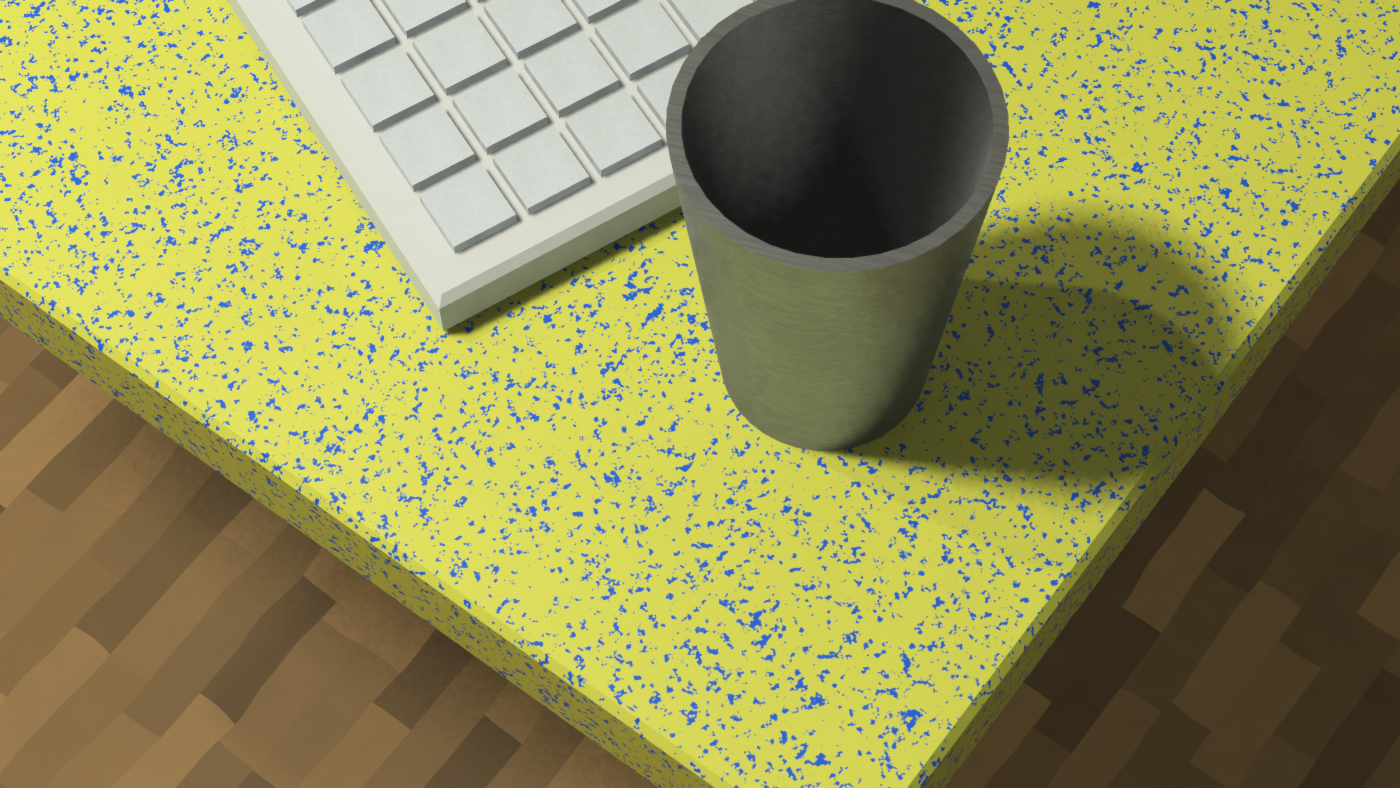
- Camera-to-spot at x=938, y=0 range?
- 65.9 centimetres
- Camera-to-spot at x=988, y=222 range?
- 63.0 centimetres
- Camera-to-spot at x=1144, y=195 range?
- 63.3 centimetres
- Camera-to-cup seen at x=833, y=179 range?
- 59.2 centimetres
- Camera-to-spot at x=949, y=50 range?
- 54.2 centimetres
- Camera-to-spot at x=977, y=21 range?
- 65.6 centimetres
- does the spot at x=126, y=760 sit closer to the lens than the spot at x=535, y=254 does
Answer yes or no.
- no
